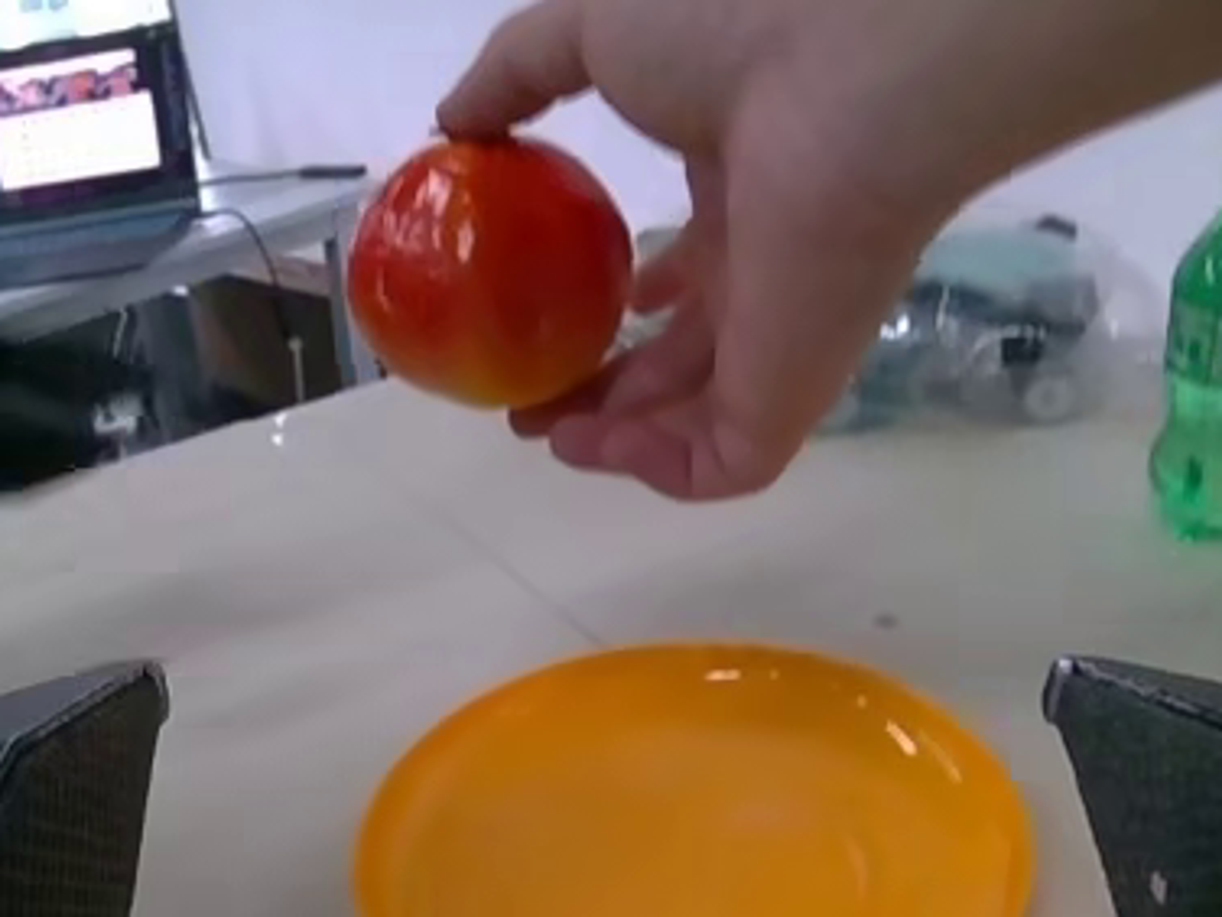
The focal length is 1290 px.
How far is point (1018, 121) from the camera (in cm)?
17.8
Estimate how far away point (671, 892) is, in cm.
38.2
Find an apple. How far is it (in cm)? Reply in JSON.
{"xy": [492, 265], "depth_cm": 26.1}
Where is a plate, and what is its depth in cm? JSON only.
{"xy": [697, 856], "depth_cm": 39.4}
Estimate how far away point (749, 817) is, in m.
0.407
